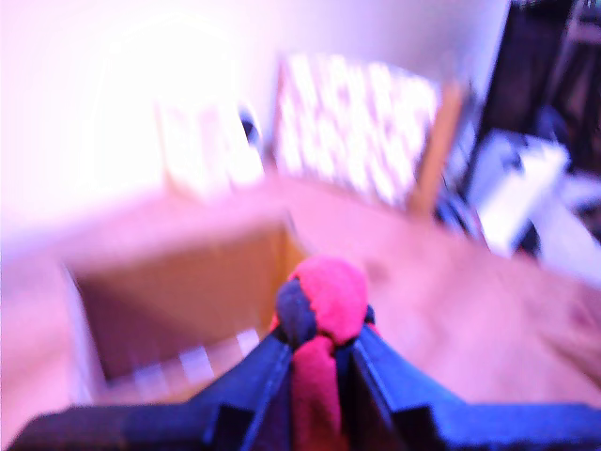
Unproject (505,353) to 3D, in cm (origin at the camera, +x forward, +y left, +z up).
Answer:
(47.6, -22.6, -14.0)

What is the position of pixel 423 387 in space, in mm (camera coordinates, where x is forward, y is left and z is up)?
(82, -23, -31)

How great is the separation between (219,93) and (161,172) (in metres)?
0.169

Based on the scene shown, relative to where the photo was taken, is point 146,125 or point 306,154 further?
point 306,154

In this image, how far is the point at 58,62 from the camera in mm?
527

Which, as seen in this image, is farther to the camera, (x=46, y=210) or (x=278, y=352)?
(x=46, y=210)

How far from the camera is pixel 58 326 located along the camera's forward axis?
0.520 meters

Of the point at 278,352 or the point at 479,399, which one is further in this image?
the point at 479,399

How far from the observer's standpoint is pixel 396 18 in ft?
3.463

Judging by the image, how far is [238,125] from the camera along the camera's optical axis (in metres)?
0.768

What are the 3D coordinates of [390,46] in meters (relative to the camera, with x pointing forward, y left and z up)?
(1.067, -0.218, 0.458)

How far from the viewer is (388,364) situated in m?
0.091

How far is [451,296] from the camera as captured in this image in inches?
22.38

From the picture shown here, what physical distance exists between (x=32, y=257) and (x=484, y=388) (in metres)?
0.570

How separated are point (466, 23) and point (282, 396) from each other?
1.527 metres

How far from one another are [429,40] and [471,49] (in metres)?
0.295

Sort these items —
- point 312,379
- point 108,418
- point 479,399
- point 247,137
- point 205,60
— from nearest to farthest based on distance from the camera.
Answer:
point 108,418
point 312,379
point 479,399
point 205,60
point 247,137

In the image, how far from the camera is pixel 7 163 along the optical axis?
1.675 ft

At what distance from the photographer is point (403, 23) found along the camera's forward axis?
3.554ft

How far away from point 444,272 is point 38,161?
0.567 metres

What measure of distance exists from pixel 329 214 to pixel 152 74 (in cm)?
37.2

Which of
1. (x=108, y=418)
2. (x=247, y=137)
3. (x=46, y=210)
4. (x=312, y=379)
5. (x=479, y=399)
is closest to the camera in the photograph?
(x=108, y=418)

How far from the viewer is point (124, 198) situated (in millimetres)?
639
